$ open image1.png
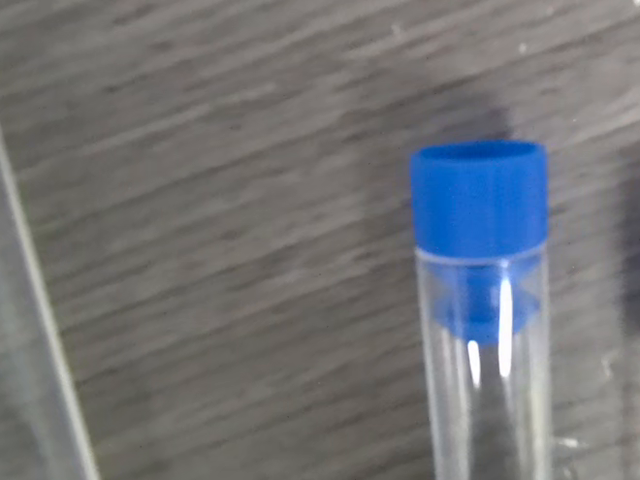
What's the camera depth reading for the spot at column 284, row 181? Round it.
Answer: About 8 centimetres
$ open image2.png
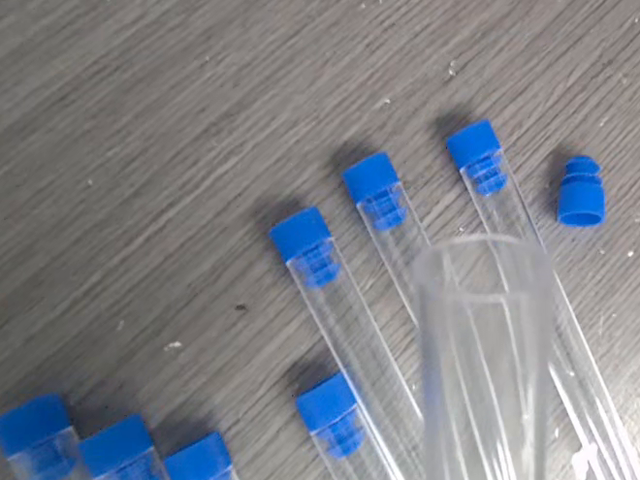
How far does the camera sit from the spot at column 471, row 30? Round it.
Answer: About 22 centimetres
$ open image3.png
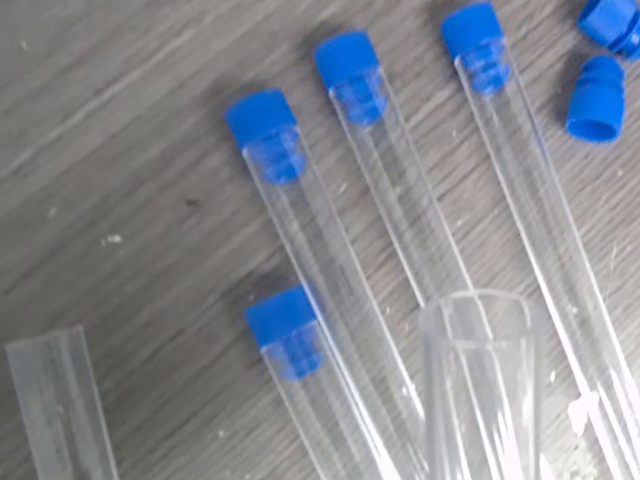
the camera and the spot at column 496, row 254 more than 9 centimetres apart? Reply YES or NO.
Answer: YES
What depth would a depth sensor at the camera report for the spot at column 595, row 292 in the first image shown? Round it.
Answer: About 8 centimetres
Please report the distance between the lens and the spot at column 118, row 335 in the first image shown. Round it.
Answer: About 9 centimetres
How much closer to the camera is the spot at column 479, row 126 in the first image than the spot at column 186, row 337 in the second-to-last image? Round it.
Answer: 12 centimetres
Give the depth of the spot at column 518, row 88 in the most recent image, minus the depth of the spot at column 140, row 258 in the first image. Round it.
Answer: 9 centimetres
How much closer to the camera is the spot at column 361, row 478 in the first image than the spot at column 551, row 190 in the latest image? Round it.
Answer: 8 centimetres
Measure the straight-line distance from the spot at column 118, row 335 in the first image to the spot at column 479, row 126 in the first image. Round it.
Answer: About 5 centimetres
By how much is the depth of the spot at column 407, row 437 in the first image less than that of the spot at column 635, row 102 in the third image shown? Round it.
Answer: 9 centimetres
